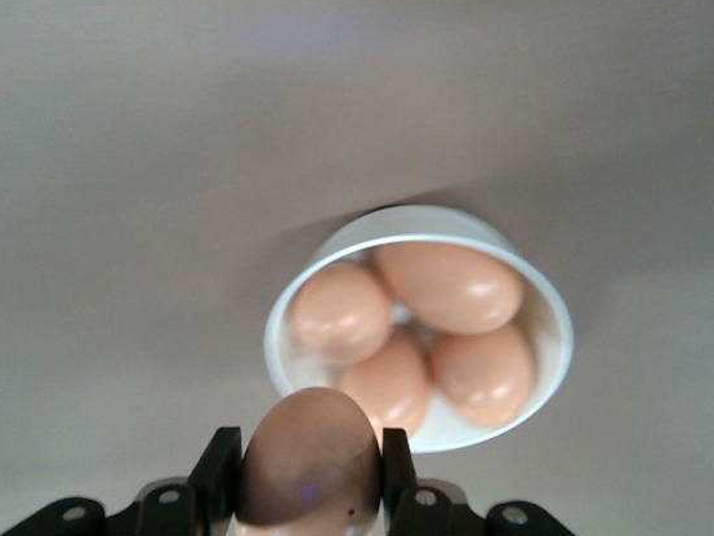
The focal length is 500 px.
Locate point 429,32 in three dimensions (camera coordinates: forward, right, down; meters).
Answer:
(0.176, 0.025, -0.082)

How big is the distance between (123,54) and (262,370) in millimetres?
169

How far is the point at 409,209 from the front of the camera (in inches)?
8.20

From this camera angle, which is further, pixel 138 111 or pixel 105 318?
pixel 105 318

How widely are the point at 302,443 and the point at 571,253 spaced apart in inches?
5.88

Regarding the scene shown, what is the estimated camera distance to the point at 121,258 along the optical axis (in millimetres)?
238

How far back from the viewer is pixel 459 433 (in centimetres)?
22.9

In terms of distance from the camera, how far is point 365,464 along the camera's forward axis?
14.3 cm

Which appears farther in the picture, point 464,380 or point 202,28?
point 464,380

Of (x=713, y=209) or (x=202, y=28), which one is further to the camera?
(x=713, y=209)

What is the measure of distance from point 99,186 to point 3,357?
0.473ft

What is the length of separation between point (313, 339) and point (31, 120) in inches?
5.77

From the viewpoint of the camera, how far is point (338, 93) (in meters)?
0.19

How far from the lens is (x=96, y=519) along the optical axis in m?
0.10

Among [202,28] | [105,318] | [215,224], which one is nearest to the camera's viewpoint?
[202,28]

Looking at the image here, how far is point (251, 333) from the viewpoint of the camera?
0.855ft

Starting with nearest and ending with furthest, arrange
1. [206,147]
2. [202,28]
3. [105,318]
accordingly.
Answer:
[202,28] → [206,147] → [105,318]

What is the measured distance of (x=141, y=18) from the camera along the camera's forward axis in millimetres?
177

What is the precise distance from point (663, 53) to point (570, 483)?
0.854 feet

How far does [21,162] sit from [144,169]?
5.5 cm

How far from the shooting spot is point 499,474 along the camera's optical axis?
0.32m

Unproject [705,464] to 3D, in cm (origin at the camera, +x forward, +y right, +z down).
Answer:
(30.2, 21.0, 11.9)

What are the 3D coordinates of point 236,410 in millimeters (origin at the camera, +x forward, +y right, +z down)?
(297, -73, 86)
